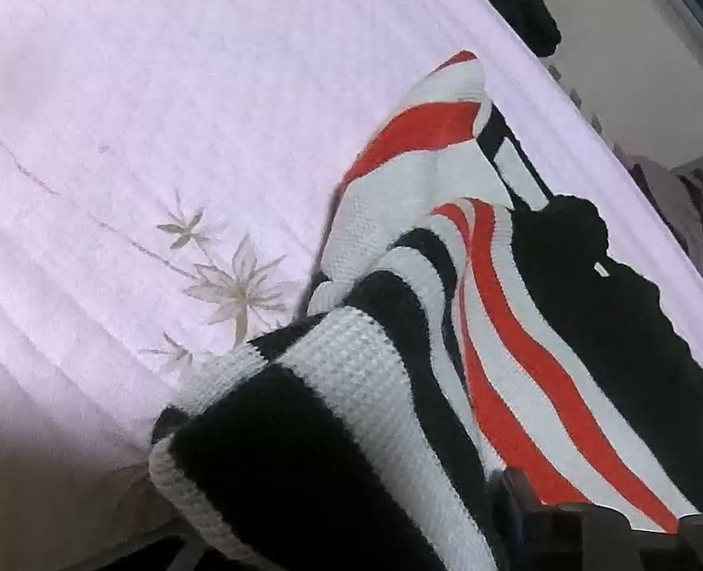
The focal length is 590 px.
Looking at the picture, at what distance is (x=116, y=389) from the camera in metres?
0.12

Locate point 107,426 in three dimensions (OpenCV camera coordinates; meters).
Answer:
(-0.052, 0.028, 0.113)

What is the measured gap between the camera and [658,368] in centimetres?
28.8

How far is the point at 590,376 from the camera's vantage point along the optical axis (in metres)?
0.21

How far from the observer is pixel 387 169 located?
0.18 metres

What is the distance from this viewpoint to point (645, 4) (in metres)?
1.47

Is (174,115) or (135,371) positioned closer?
(135,371)

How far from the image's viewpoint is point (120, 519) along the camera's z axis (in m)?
0.11

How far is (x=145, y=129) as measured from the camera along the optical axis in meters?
0.15

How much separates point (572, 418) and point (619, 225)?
0.22 m

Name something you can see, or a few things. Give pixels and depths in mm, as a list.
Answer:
- pale pink quilted bedspread (20, 72): 131 mm

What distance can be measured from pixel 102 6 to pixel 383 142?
105mm

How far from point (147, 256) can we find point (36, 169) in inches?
1.42

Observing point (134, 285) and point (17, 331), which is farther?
point (134, 285)

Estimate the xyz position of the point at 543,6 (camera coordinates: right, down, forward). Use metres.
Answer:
(0.401, -0.636, 1.166)

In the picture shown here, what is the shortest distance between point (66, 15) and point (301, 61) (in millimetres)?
95

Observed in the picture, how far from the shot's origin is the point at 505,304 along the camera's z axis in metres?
0.20

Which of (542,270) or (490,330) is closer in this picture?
(490,330)
